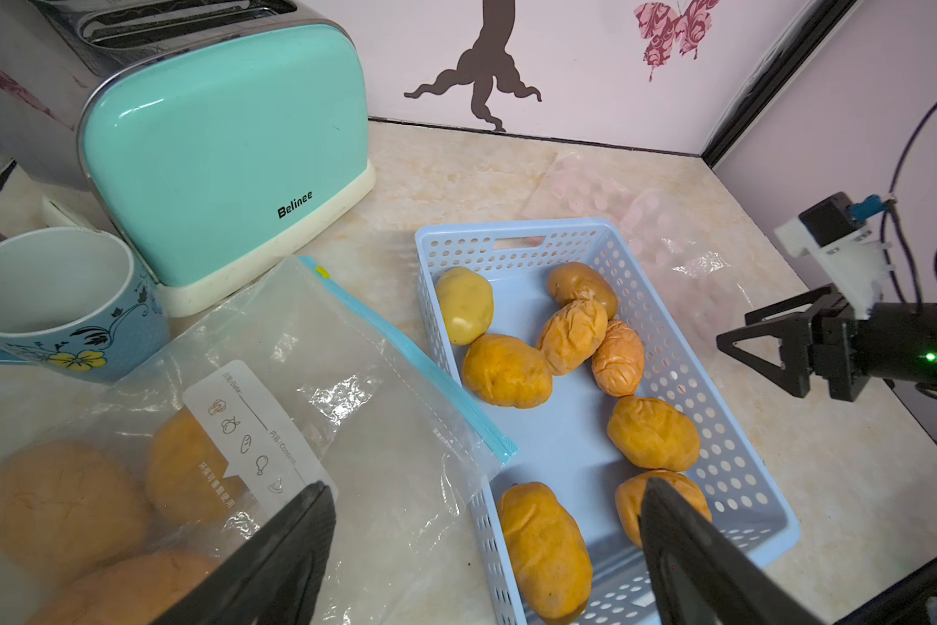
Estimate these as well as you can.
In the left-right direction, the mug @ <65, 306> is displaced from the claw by 292 mm to the left.
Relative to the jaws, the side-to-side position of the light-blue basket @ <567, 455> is 85 mm to the right.
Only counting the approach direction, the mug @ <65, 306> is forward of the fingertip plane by 157 mm.
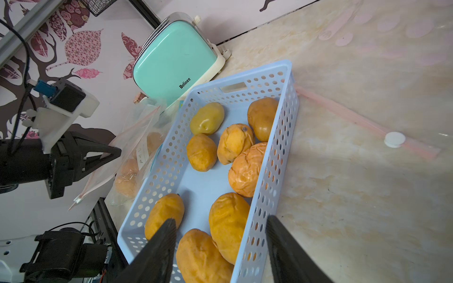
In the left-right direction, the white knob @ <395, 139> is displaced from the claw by 202 mm to the right.
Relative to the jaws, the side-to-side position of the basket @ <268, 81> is 77 mm to the right.
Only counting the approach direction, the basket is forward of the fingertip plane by 215 mm.
